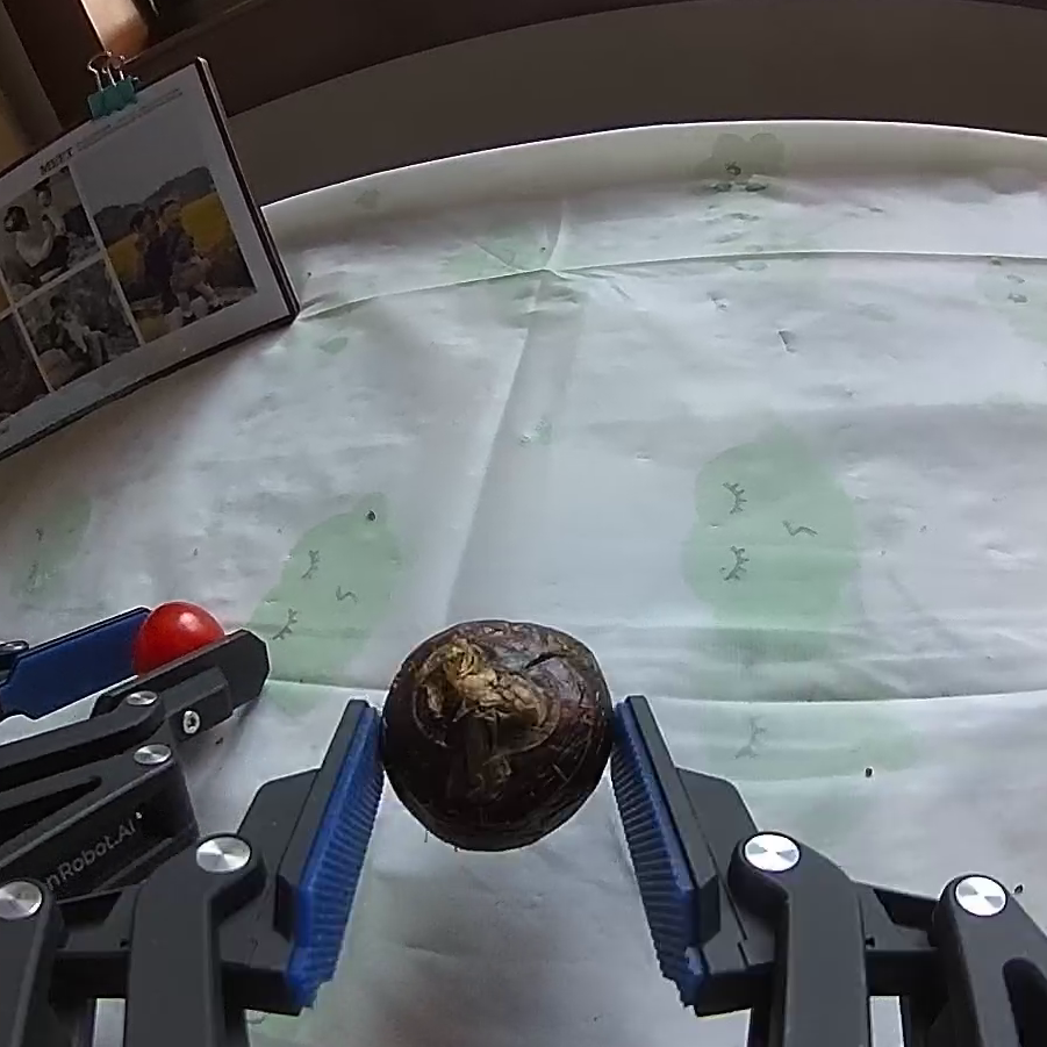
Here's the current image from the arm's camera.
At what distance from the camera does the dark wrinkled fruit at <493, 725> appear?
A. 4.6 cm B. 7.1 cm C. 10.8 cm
C. 10.8 cm
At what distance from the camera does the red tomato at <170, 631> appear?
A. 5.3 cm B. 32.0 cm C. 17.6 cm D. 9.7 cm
C. 17.6 cm
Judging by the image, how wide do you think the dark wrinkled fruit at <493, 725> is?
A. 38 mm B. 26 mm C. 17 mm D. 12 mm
A. 38 mm
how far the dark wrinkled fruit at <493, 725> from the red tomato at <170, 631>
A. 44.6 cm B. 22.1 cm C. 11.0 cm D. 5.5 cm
C. 11.0 cm
